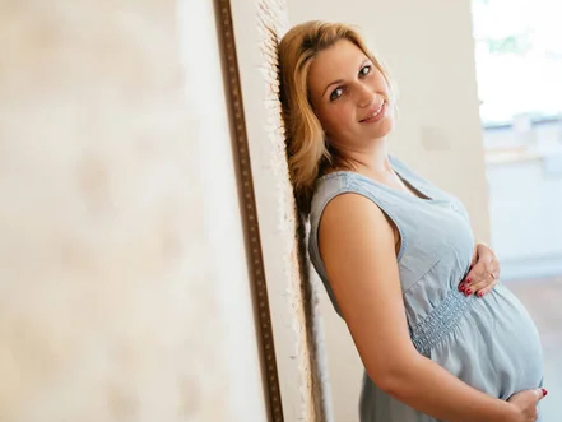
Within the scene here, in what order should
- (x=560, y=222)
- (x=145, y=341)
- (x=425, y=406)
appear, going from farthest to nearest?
(x=560, y=222), (x=425, y=406), (x=145, y=341)

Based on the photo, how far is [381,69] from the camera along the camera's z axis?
1187 mm

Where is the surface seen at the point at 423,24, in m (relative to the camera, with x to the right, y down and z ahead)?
(0.42, -0.54, 1.84)

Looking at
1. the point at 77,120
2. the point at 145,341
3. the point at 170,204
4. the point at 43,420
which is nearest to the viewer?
the point at 43,420

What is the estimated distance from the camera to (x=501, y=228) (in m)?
4.86

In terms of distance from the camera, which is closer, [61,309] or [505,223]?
[61,309]

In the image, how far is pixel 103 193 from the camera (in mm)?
297

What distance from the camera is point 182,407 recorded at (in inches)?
15.2

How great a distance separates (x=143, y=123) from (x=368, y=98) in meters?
0.79

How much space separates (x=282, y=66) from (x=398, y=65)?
862 millimetres

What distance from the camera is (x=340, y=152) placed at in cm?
118

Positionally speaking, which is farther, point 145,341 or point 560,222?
point 560,222

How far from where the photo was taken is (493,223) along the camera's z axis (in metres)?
4.83

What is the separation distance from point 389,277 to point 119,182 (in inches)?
27.7

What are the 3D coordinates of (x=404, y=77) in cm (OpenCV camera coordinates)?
(37, -40, 187)

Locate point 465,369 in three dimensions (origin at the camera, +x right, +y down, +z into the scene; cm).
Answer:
(33, 28, 111)

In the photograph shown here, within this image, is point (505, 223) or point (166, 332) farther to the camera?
point (505, 223)

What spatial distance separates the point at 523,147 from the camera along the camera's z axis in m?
5.29

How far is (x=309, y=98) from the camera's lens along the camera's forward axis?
1.13m

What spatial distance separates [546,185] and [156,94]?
4825 mm

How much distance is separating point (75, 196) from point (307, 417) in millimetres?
696

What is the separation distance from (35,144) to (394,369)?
0.83m

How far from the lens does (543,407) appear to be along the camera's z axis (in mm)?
2876
